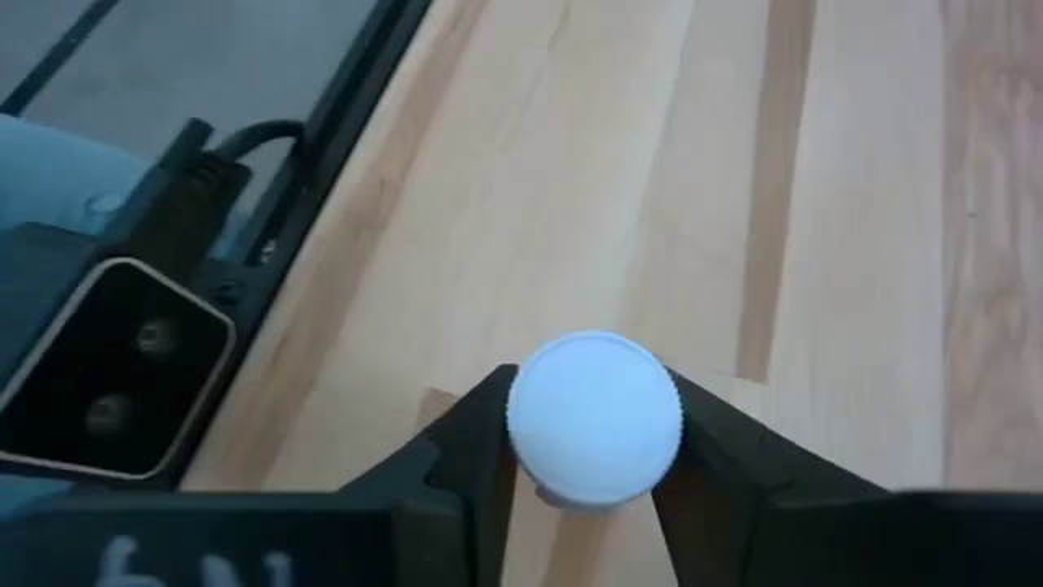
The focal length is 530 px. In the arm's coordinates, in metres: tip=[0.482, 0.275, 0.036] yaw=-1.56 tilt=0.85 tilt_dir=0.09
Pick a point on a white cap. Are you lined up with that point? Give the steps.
White cap: at (594, 416)
Where the gripper would land if lowered straight down: (580, 388)
Gap right in the image: about 0.002 m
Gap up in the image: about -0.013 m
Image right, in the arm's axes = (cos(yaw), sin(yaw)) = (cos(-1.56), sin(-1.56)) = (0.011, -1.000)
Image up, in the arm's axes = (-sin(yaw), cos(yaw)) = (1.000, 0.011)
Move = gap right * image right + gap up * image up = 0.002 * (0.011, -1.000) + (-0.013) * (1.000, 0.011) = (-0.013, -0.002) m
Target = tip + move = (0.482, 0.275) + (-0.013, -0.002) = (0.469, 0.273) m
Length of the move = sqrt((-0.013)^2 + (-0.002)^2) = 0.013 m
Lined up (within 0.02 m)? 0.013 < 0.02, so yes
